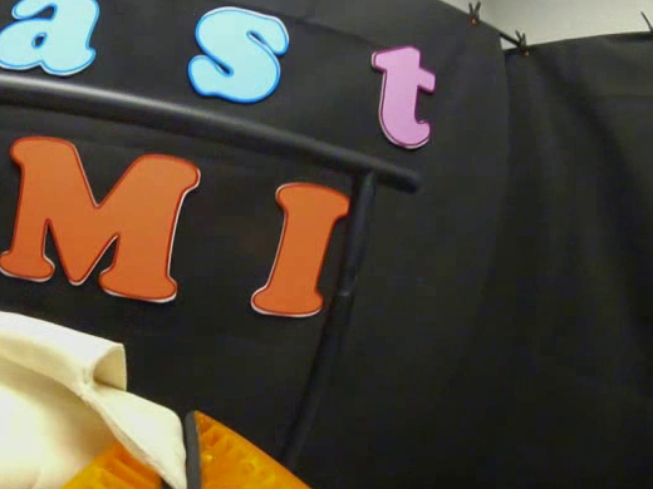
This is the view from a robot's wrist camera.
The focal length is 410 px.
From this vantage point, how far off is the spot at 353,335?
885 mm

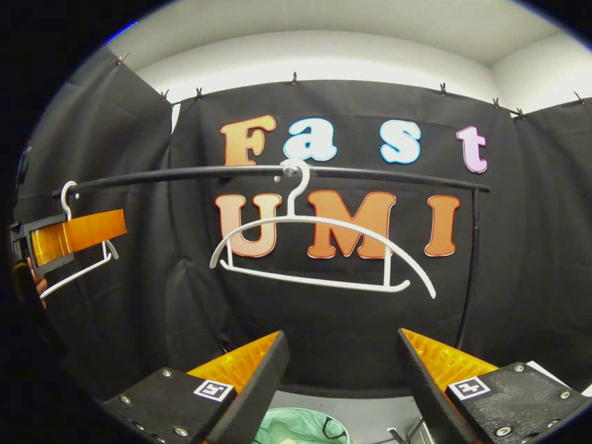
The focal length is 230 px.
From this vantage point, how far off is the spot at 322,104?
998 mm

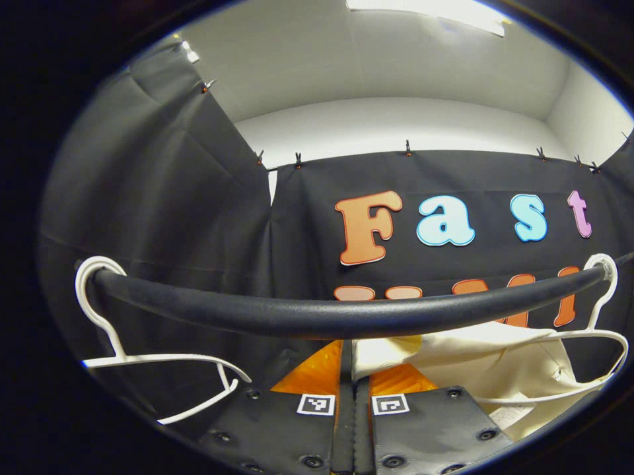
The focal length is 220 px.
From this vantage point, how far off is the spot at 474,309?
62 mm

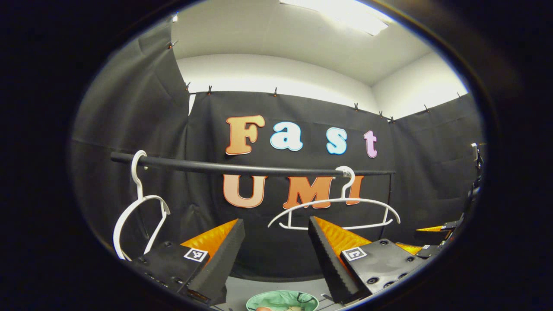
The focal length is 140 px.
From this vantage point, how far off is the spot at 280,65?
1343 mm

